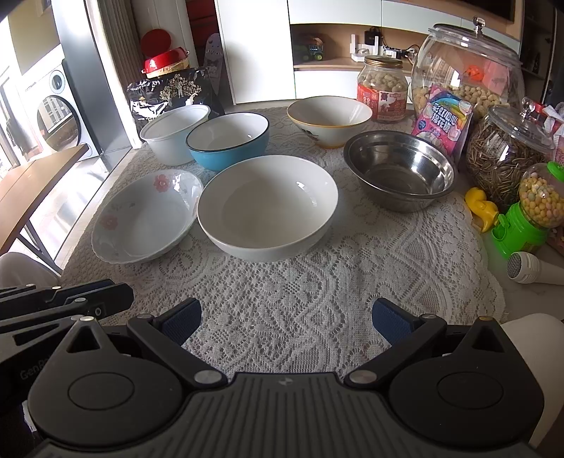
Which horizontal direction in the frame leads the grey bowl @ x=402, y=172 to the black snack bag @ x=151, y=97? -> left
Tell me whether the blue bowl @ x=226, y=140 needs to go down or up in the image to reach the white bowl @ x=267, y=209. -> down
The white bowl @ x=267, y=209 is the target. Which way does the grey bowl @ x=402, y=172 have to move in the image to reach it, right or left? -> left
